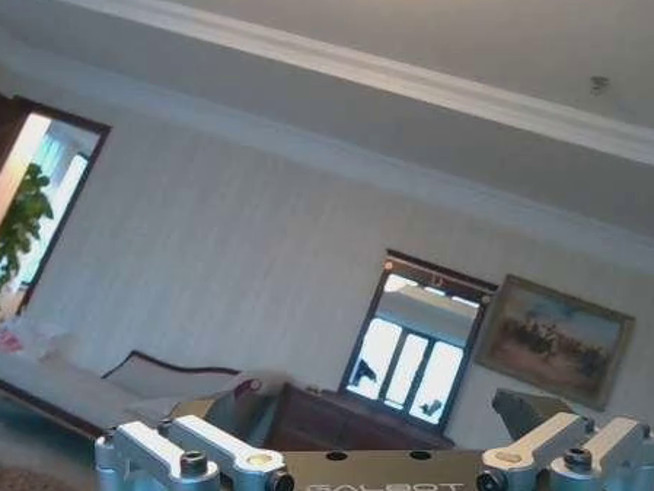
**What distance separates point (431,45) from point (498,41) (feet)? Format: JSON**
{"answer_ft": 1.3}

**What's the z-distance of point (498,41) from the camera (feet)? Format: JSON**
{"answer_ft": 9.2}

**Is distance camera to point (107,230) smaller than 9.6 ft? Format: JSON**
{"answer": false}

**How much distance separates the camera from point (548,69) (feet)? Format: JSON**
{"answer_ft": 9.5}

